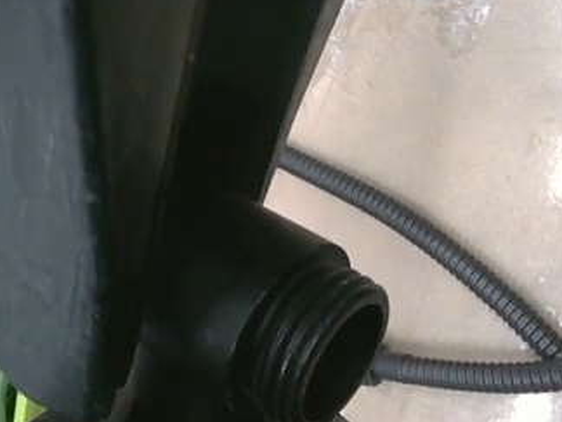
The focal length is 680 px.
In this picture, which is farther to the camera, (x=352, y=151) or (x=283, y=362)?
(x=352, y=151)

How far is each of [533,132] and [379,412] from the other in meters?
0.159

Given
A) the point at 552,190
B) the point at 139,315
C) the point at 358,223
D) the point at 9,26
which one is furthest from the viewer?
the point at 358,223

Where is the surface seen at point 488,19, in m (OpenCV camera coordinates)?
(0.098, -0.090, 0.328)

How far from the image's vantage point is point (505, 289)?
310 mm

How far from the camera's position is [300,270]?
76 mm

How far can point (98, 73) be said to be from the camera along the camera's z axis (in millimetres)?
51

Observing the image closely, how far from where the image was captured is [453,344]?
33.2cm

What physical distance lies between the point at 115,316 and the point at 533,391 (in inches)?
10.34

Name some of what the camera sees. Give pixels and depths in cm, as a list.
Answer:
- hose (496, 370): 29.9 cm

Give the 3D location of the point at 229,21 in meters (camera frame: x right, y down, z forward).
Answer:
(-0.007, -0.026, 0.094)

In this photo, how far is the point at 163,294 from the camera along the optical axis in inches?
3.09

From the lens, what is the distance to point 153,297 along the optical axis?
0.079 metres

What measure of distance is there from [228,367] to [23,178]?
0.029 meters

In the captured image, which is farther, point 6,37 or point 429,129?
point 429,129

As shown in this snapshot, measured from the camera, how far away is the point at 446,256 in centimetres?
32.3

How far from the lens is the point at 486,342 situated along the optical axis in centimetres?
32.3

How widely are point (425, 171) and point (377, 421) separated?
13.2 centimetres
